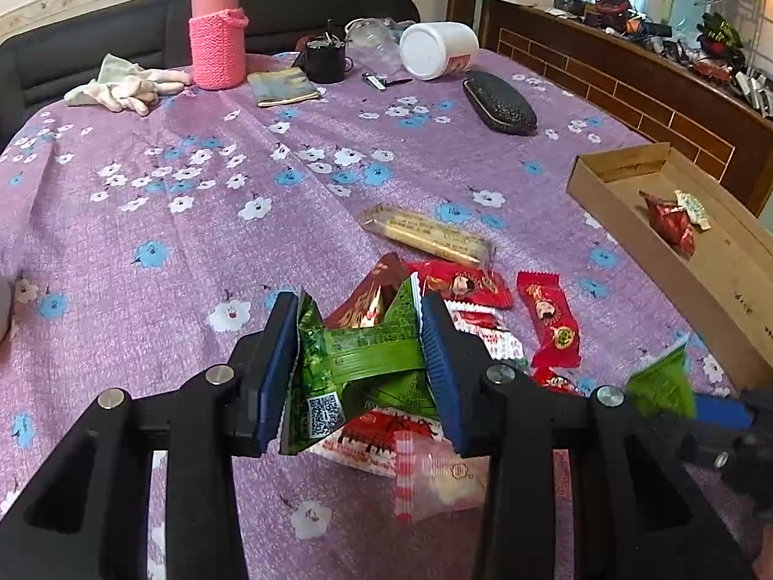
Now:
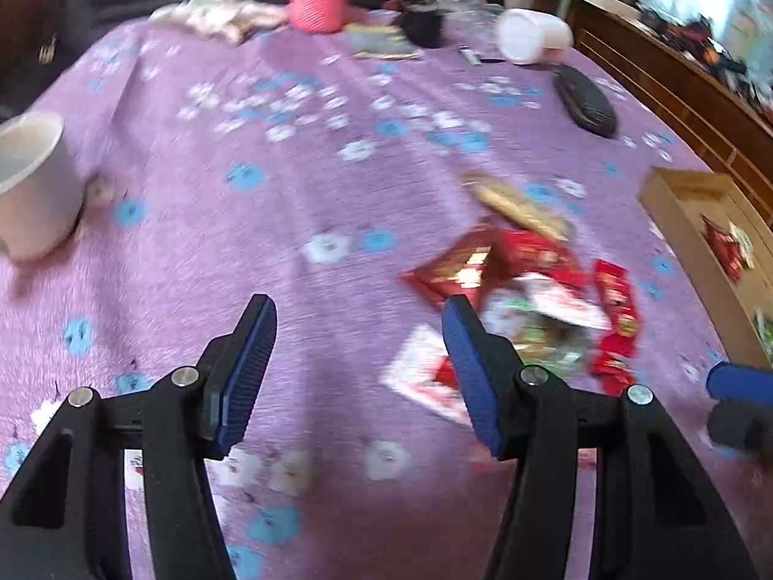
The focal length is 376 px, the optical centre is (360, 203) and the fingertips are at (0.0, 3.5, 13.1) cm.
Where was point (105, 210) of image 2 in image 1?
[31, 307]
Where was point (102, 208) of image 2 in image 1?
[28, 305]
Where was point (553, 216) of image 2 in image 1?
[467, 236]
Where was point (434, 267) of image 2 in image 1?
[337, 318]
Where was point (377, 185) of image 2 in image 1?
[277, 241]
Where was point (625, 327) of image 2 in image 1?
[560, 339]
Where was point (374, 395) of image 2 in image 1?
[289, 458]
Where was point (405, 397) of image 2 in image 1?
[320, 456]
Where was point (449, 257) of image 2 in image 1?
[352, 306]
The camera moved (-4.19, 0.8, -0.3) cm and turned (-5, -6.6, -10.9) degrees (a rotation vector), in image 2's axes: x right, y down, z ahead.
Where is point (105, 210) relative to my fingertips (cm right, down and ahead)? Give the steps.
Match in image 1: (31, 307)
Lens distortion: too large to triangulate
Estimated depth ≈ 20.7 cm
Right of the camera ≈ -16.8 cm
Down from the camera ≈ 0.4 cm
Offset = (right, down, depth) − fingertips = (-16.8, 0.4, 20.7) − (0.0, 3.5, 13.1) = (-16.8, -3.1, 7.6) cm
Would closing now pinch that exact spot? no
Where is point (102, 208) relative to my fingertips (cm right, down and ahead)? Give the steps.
Match in image 1: (28, 305)
Lens distortion: too large to triangulate
Estimated depth ≈ 20.7 cm
Right of the camera ≈ -17.1 cm
Down from the camera ≈ 0.3 cm
Offset = (right, down, depth) − fingertips = (-17.1, 0.3, 20.7) − (0.0, 3.5, 13.1) = (-17.1, -3.2, 7.6) cm
Would closing now pinch that exact spot? no
